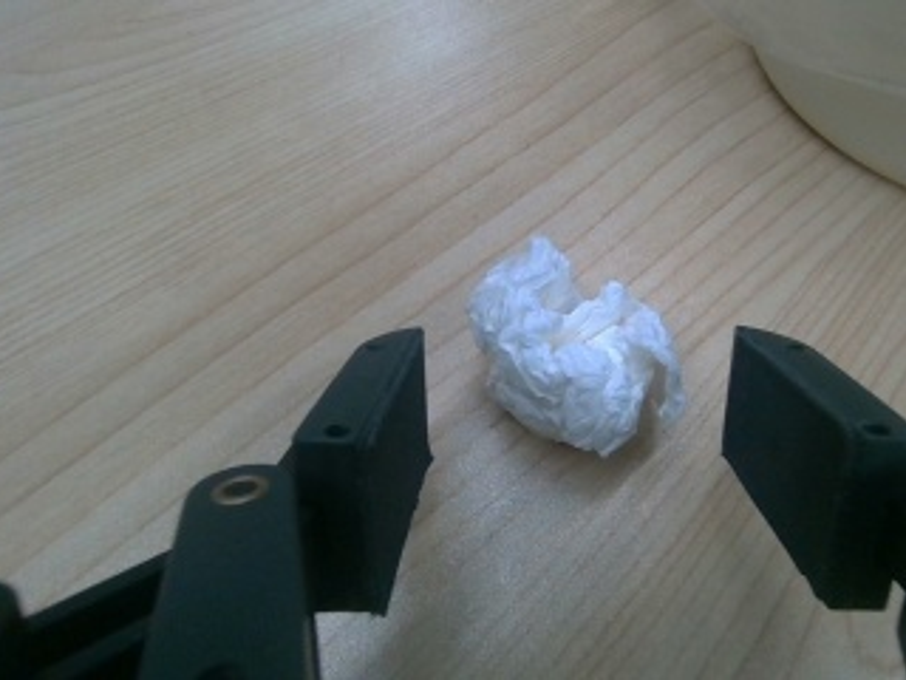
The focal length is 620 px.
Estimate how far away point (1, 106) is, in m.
0.161
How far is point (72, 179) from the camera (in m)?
0.150
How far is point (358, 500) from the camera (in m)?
0.069
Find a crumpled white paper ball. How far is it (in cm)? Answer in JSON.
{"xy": [573, 352], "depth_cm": 8.9}
